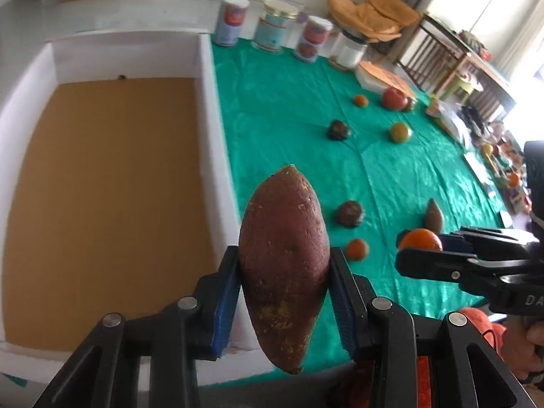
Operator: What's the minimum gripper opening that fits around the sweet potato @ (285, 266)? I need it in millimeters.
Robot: ~36 millimeters
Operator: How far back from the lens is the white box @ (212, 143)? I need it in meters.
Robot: ~0.253 meters
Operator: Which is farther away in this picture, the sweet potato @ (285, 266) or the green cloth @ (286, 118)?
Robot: the green cloth
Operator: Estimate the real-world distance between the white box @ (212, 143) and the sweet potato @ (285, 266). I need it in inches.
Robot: ~7.4 inches
